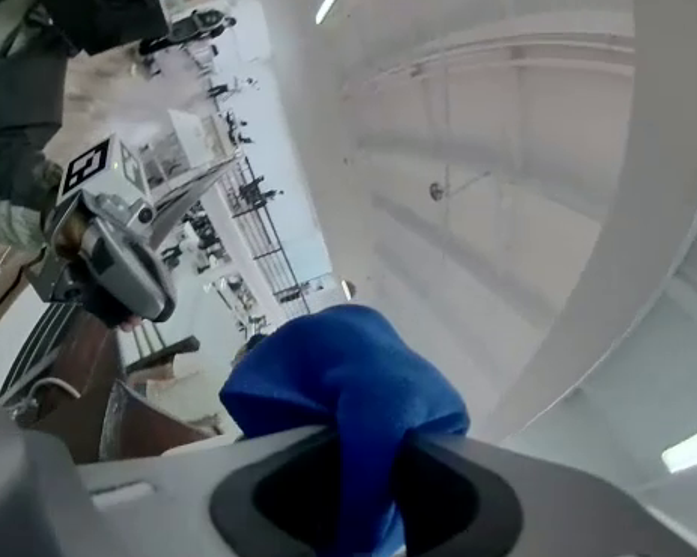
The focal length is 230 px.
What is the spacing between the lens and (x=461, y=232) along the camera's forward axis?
2690mm

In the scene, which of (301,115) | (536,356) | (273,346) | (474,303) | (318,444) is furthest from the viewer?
(301,115)

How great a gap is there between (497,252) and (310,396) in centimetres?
276.4

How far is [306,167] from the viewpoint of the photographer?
487.2cm

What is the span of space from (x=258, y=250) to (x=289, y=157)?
2.38 m

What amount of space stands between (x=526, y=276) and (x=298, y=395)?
103.98 inches

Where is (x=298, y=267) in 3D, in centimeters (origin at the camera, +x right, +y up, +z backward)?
(-135.2, 31.9, -620.4)

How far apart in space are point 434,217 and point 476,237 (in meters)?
0.75

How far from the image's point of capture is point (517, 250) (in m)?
2.01

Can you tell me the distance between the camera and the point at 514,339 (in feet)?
7.38

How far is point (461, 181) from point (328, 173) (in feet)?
10.74

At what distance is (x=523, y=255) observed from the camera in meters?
1.95

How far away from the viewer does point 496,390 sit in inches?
104.67

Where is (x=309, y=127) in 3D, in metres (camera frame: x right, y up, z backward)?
(-0.855, 3.193, -4.451)

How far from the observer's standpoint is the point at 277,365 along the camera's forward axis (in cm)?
10.6

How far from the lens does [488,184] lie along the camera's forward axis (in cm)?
212.1

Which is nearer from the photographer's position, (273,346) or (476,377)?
(273,346)

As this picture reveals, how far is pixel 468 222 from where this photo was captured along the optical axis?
253.0cm

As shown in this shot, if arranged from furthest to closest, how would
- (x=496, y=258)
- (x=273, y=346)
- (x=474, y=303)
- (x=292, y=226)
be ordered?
1. (x=292, y=226)
2. (x=474, y=303)
3. (x=496, y=258)
4. (x=273, y=346)

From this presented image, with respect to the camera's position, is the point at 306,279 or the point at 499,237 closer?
the point at 499,237

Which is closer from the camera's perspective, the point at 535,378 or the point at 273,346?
the point at 273,346

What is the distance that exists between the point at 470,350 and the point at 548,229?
2.14 meters

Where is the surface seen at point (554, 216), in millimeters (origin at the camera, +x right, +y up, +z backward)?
(1782, 619, -1543)
